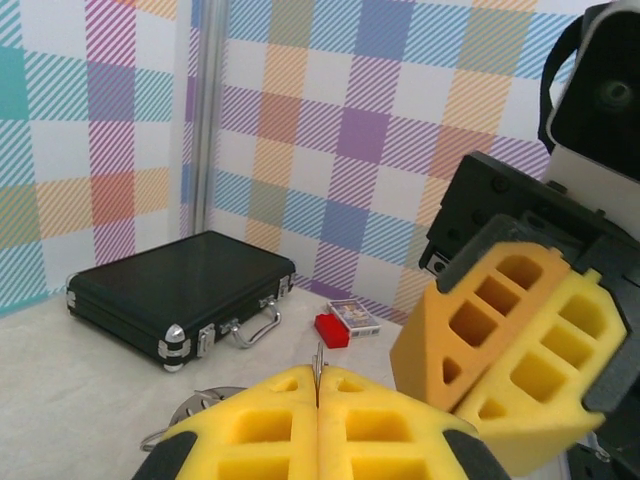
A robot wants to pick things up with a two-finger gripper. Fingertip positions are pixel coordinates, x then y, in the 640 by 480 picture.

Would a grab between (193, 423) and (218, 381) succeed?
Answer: Yes

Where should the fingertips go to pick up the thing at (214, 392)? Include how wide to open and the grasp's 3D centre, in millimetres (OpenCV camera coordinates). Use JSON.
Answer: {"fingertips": [[200, 388], [211, 413]], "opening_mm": 41, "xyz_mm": [-124, 182, 447]}

